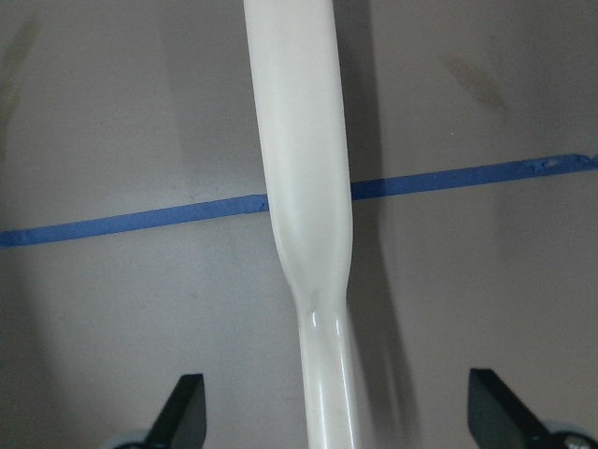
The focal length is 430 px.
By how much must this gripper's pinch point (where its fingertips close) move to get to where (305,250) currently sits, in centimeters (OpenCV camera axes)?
(-1.0, -4.6, 3.8)

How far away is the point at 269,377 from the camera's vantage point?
0.866 ft

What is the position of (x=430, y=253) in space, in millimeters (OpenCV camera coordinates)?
(73, 17, 246)

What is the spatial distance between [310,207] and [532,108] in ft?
0.452

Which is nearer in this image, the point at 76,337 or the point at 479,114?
the point at 479,114

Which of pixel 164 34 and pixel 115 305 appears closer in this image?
pixel 164 34

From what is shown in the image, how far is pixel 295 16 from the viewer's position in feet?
0.604

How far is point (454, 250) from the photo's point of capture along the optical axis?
245mm

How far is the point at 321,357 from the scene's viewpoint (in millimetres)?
199

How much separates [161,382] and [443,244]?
0.623 ft

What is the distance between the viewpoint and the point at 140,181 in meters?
0.255

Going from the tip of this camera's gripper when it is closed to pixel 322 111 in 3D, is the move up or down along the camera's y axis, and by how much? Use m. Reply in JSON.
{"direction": "up", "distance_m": 0.107}

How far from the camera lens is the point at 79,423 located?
10.97 inches

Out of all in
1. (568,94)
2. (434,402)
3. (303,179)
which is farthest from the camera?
(434,402)

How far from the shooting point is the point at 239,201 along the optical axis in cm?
25.2

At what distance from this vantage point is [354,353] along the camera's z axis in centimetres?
25.7

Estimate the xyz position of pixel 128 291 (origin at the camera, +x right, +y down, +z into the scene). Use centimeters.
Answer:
(-10.5, 4.1, 26.4)

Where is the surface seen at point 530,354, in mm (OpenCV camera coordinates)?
(132, 75, 249)

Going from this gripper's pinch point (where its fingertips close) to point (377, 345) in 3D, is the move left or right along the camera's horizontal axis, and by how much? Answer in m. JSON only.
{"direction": "right", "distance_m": 0.033}

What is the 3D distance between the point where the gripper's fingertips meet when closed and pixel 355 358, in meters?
0.101

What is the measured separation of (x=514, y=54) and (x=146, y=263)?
0.238 meters

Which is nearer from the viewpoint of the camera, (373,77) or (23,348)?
(373,77)

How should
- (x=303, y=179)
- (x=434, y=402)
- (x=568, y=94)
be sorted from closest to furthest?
(x=303, y=179) < (x=568, y=94) < (x=434, y=402)

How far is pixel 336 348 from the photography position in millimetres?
200

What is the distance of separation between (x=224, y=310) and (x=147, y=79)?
14.1 centimetres

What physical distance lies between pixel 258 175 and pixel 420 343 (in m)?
0.136

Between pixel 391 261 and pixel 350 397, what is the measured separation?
0.264 ft
